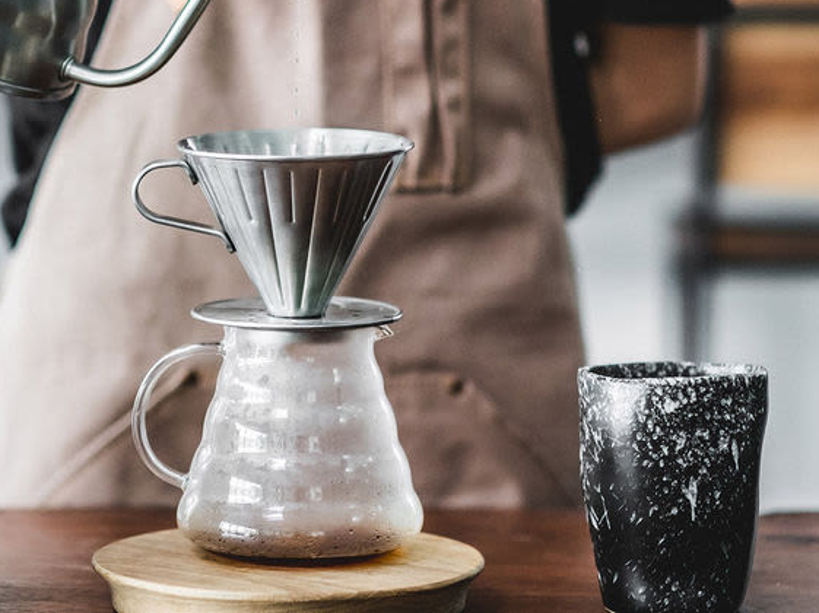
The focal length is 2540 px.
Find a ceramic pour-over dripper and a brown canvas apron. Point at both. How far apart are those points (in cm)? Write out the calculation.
Ceramic pour-over dripper: at (289, 205), depth ≈ 129.3 cm
Brown canvas apron: at (314, 64), depth ≈ 172.5 cm
Difference across the image ≈ 9.4 cm
Depth difference = 172.5 - 129.3 = 43.2 cm
Total distance = √(difference across the image² + depth difference²) = √(9.4² + 43.2²) = 44.2 cm
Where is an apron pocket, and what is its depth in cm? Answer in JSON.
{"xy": [428, 79], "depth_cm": 174.4}
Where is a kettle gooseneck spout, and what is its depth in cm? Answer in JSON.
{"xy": [178, 22], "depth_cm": 130.2}
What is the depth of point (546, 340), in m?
1.77
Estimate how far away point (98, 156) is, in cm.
174.7
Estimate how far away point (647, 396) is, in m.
1.31
